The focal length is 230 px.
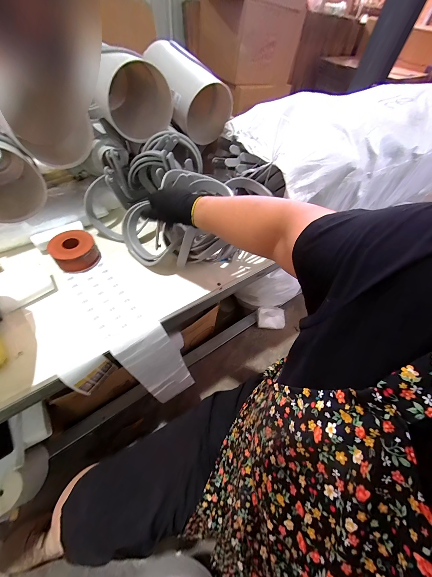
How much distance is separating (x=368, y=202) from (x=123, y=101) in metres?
0.786

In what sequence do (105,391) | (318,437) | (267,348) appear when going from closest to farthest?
1. (318,437)
2. (105,391)
3. (267,348)

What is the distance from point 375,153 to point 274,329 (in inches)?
27.38

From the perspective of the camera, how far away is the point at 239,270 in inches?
23.40

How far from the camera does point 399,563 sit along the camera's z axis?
0.139 m

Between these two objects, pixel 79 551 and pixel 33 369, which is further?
pixel 33 369

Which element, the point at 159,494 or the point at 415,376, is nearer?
the point at 415,376

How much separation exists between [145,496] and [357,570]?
30.5cm

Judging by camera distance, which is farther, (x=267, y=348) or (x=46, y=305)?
(x=267, y=348)

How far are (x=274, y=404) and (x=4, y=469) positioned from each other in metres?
0.700

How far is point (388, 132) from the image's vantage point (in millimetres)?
571

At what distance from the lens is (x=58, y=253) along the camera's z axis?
1.703 feet

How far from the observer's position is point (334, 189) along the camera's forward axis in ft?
1.814

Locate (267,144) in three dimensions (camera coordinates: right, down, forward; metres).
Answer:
(0.133, -0.367, 0.581)

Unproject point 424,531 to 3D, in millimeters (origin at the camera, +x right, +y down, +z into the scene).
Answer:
(118, 137, 128)

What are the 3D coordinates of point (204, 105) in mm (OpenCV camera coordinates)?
(-36, -569, 709)

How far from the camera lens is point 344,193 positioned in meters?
0.571

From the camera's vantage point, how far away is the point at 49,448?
0.682 m

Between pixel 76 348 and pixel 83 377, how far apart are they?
58 mm

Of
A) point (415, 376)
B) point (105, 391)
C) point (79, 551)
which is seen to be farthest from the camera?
point (105, 391)

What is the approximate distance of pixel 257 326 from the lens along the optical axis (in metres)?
1.025

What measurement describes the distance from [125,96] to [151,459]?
0.924 metres

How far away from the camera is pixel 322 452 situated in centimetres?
18.3
